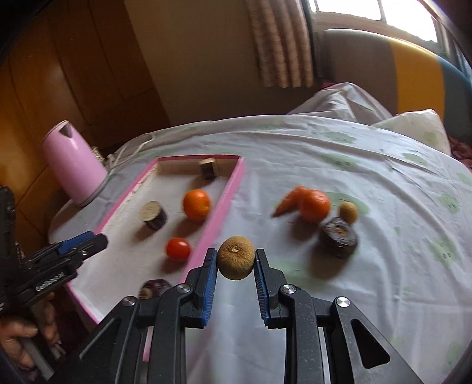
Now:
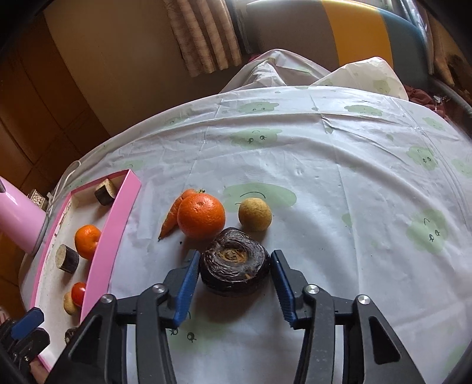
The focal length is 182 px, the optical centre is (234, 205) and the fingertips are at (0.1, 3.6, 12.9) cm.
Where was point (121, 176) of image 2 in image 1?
[230, 159]
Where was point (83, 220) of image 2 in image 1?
[171, 186]
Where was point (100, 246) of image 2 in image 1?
[218, 210]
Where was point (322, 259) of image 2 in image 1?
[382, 249]
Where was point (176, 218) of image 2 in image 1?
[296, 203]
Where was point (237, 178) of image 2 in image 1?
[330, 188]
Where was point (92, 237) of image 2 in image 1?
[205, 201]
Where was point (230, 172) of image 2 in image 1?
[325, 182]
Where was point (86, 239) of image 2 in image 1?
[200, 201]
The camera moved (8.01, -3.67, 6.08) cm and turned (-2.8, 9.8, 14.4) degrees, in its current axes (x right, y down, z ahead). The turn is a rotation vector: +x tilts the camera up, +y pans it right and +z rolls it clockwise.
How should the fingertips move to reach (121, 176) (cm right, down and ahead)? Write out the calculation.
Same point in image 1: (230, 159)
Lens distortion: too large to triangulate
Depth ≈ 21.6 cm
Right of the camera ≈ -15.8 cm
Down from the camera ≈ -4.1 cm
Offset = (right, down, depth) - fingertips = (-15.8, -4.1, 21.6) - (0.1, 3.6, 12.9) = (-15.9, -7.7, 8.7) cm
Between the fingers? no
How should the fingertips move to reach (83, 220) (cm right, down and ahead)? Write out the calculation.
Same point in image 1: (171, 186)
Lens distortion: too large to triangulate
Depth ≈ 21.9 cm
Right of the camera ≈ -24.6 cm
Down from the camera ≈ 2.3 cm
Offset = (right, down, depth) - fingertips = (-24.6, 2.3, 21.9) - (0.1, 3.6, 12.9) = (-24.7, -1.3, 9.0) cm
Between the fingers? no
